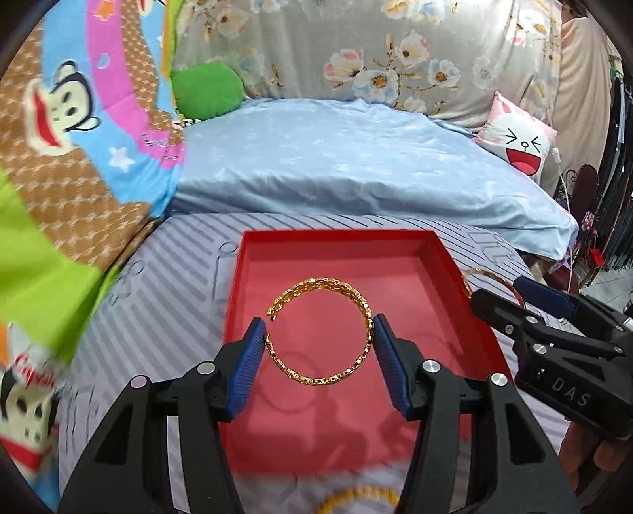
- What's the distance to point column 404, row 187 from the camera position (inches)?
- 16.5 in
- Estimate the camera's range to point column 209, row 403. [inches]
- 2.3 in
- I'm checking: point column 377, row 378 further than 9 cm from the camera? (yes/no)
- yes
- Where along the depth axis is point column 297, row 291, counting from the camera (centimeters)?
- 13.7 cm
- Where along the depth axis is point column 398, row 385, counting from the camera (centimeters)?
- 7.3 cm
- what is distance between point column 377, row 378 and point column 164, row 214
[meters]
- 0.428 m
